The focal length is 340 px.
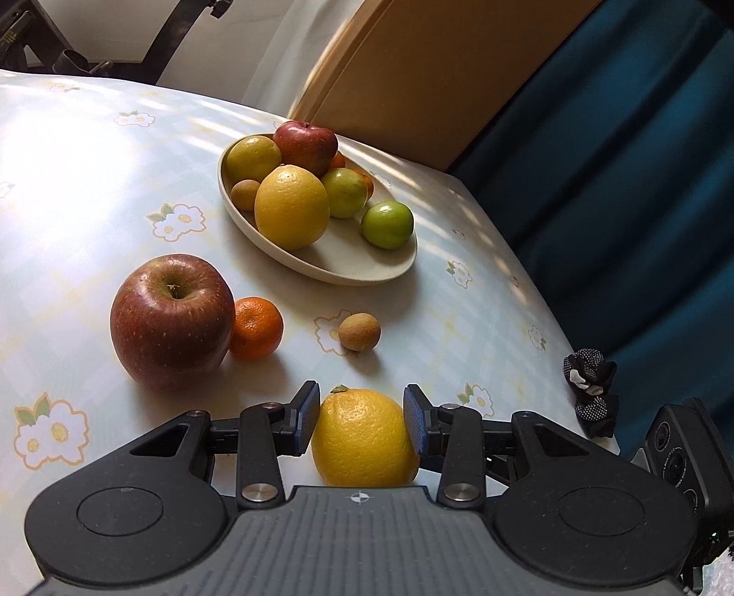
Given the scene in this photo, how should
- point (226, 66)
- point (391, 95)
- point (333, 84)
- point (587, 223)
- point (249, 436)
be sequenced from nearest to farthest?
point (249, 436)
point (333, 84)
point (391, 95)
point (587, 223)
point (226, 66)

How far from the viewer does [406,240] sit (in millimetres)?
317

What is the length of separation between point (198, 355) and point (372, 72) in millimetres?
485

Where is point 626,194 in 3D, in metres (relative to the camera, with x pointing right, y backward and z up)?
(0.461, -0.439, 0.202)

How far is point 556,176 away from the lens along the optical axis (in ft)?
1.78

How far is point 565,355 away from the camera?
0.46 m

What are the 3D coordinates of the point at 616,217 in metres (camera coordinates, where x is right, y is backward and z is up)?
(0.447, -0.464, 0.164)

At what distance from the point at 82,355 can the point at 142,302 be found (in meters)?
0.07

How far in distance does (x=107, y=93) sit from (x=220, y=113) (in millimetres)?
152

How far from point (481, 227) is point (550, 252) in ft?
0.52

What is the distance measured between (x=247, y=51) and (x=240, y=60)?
39 millimetres

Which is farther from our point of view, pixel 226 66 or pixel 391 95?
pixel 226 66

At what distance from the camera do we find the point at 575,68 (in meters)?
0.43

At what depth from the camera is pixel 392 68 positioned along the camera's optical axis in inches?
16.77

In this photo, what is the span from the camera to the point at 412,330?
0.959ft

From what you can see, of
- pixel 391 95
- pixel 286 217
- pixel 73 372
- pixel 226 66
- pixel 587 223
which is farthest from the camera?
pixel 226 66

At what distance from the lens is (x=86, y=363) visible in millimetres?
135

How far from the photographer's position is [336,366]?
0.23m

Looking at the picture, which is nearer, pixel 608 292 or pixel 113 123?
pixel 113 123

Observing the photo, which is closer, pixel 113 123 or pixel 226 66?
pixel 113 123

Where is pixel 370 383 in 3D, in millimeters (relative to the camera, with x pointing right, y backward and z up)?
(6, -235, -51)

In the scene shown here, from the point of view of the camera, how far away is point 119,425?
5.17 inches

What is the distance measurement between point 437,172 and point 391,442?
1.940 ft
